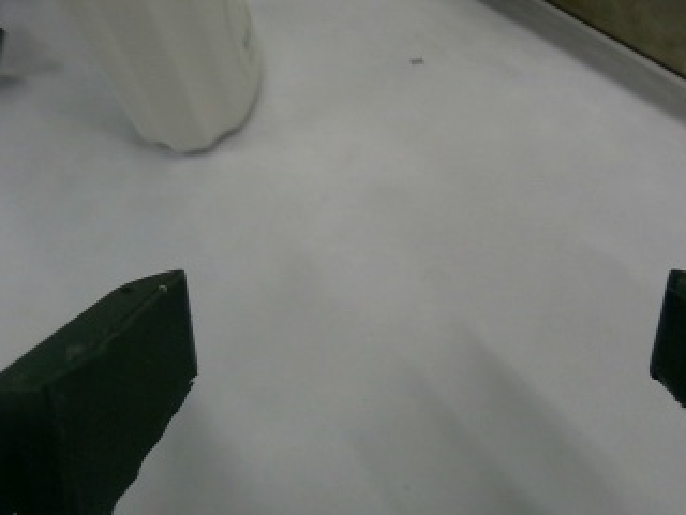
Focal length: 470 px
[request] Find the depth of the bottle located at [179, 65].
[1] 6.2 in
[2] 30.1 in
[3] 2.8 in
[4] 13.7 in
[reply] 1
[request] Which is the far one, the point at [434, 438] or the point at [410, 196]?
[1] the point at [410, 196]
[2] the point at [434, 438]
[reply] 1
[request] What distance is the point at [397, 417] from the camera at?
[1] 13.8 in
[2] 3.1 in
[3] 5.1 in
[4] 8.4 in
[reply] 3
